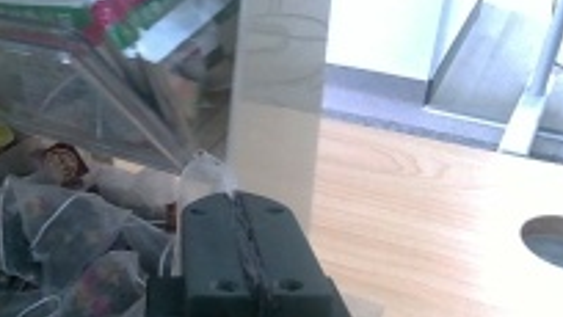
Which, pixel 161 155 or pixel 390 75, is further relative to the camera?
pixel 390 75

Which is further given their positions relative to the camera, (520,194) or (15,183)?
(520,194)

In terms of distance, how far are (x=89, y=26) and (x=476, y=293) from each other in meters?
0.262

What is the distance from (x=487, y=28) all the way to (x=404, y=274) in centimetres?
212.5

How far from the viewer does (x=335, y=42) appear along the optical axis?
1.923m

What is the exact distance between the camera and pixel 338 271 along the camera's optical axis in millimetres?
343

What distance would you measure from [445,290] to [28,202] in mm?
221

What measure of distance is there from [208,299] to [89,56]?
99 millimetres

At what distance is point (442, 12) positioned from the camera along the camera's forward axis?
181.0 centimetres

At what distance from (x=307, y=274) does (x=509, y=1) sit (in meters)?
2.668

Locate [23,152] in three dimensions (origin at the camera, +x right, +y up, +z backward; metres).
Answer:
(-0.122, 0.003, -0.269)

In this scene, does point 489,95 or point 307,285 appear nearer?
point 307,285

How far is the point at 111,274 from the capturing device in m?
0.223

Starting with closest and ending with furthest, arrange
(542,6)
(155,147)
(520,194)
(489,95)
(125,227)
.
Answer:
(155,147), (125,227), (520,194), (489,95), (542,6)

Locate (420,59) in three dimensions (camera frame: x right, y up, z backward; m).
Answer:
(0.394, 0.286, -1.873)

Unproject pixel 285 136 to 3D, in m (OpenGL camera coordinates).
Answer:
(0.001, 0.008, -0.238)

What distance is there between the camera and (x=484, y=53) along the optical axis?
2121 millimetres

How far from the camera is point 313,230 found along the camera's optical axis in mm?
372

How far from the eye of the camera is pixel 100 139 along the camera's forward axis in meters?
0.196

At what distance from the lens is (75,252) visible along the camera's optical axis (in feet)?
0.767

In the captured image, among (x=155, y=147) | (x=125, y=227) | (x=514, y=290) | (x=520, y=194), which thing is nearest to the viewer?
(x=155, y=147)

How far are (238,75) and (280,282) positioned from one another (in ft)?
0.363

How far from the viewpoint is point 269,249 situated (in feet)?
0.300
